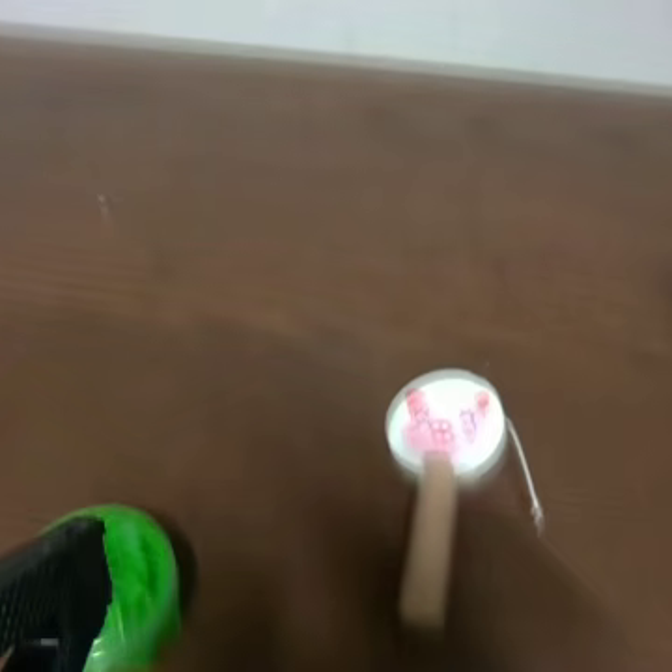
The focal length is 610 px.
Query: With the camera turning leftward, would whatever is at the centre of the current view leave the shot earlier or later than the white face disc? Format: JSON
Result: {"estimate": "later"}
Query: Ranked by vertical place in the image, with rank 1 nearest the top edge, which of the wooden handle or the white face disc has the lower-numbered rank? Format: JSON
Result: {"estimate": "the white face disc"}
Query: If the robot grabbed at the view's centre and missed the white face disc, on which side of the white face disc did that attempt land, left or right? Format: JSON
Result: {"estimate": "left"}
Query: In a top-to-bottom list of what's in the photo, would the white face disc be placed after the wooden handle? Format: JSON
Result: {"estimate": "no"}
